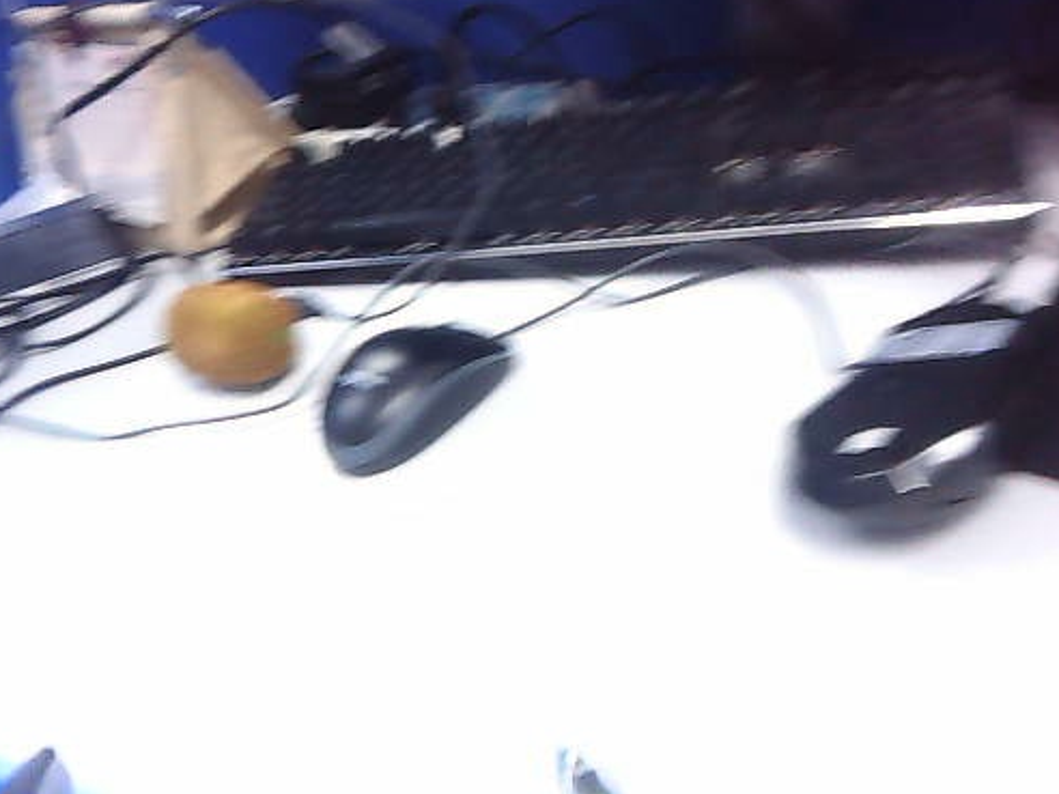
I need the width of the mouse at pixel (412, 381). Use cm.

5.6 cm

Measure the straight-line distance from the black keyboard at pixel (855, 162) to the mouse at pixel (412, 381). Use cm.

25.3 cm

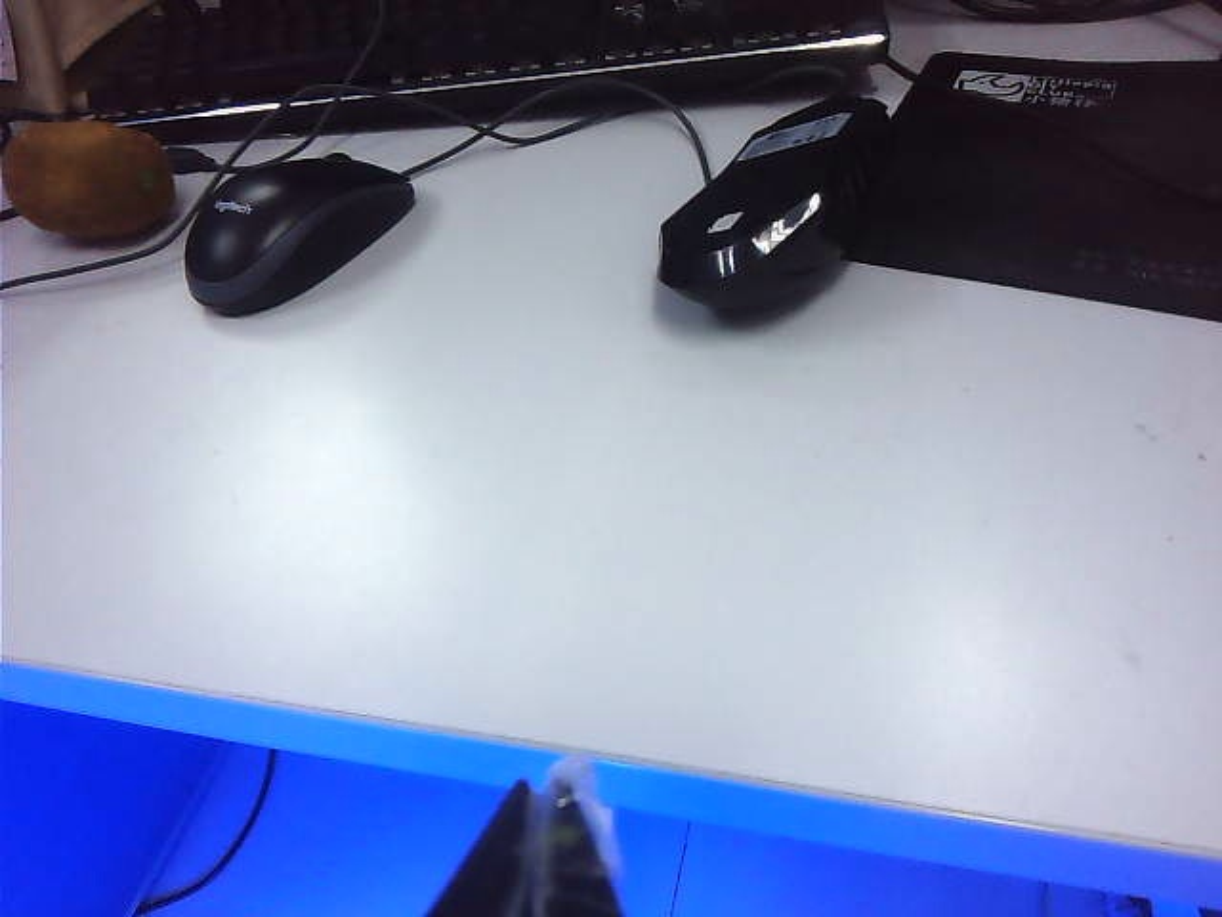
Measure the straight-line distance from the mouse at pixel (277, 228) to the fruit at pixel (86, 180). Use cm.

10.7 cm

